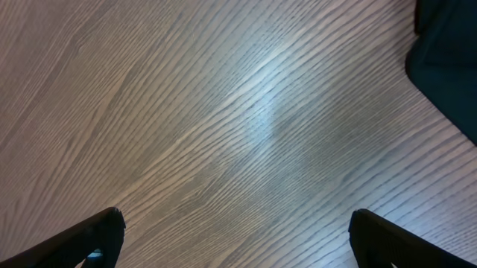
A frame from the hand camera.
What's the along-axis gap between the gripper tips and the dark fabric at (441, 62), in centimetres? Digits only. 16.6
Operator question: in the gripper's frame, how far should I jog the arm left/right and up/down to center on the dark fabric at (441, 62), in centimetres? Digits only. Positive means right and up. [+19.5, +3.8]
